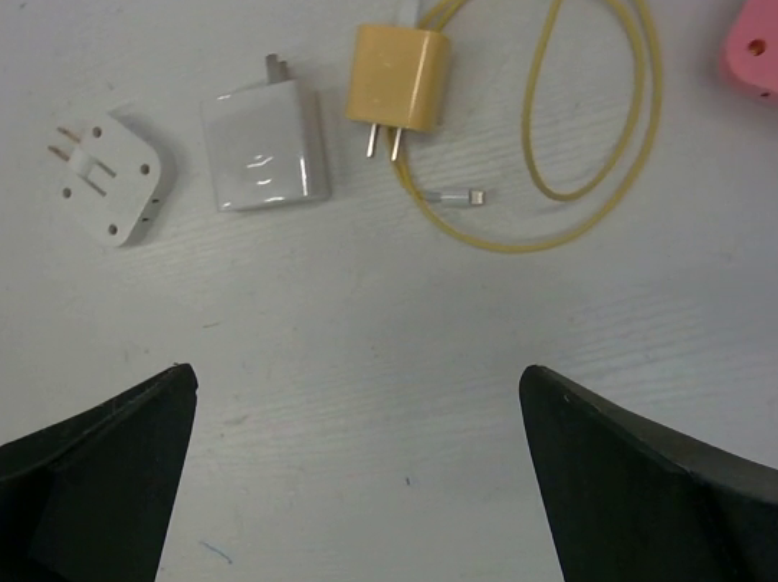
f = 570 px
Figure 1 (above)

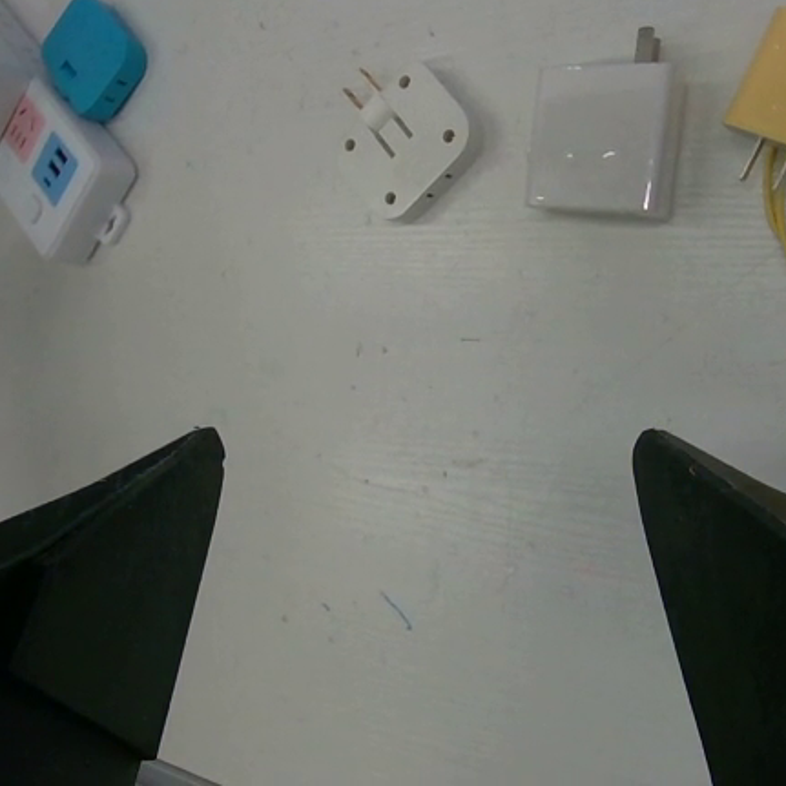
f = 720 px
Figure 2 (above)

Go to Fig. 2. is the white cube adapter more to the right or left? right
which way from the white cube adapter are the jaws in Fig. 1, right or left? right
